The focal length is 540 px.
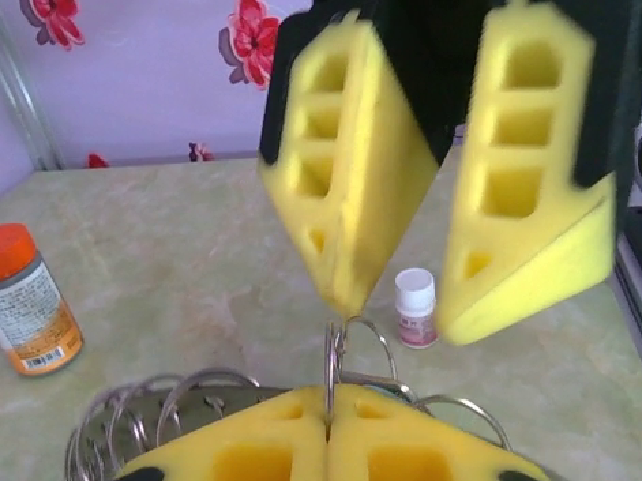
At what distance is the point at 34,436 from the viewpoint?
14.31 inches

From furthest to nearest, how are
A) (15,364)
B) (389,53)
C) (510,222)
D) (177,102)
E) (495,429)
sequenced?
(177,102)
(15,364)
(495,429)
(389,53)
(510,222)

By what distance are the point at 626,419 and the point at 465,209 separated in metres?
0.275

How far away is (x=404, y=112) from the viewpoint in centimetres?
13.3

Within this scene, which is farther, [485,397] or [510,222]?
[485,397]

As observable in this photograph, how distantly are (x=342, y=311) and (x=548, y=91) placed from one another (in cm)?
6.0

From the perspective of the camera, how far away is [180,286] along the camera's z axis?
1.580 ft

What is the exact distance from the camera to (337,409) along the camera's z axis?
8.2cm

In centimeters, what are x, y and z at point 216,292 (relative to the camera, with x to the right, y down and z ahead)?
(-9.1, 4.4, 46.8)

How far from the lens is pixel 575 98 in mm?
91

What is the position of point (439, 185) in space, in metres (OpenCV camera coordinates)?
(0.125, -0.058, 0.561)

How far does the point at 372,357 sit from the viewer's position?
37.6 centimetres

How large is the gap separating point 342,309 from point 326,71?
0.054m

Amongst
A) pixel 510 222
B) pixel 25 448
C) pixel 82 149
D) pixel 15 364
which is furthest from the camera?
pixel 82 149

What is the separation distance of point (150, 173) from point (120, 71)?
0.153 meters

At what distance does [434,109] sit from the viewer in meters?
0.152

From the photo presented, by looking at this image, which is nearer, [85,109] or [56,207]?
[56,207]

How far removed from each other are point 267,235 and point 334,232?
423 mm

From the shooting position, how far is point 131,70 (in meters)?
0.719

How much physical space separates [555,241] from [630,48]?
0.114 ft

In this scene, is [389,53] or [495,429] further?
[495,429]

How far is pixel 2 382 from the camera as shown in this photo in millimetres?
413

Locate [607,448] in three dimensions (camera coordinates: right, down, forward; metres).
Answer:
(0.155, 0.113, 0.293)
